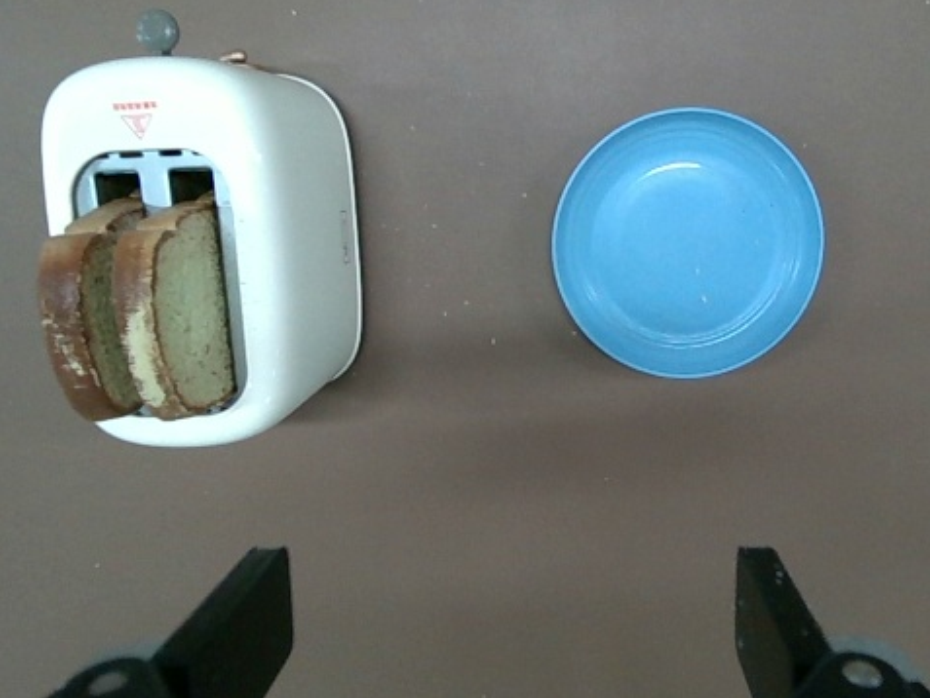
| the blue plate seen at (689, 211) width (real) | 20 cm |
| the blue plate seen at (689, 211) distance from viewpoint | 56 cm |
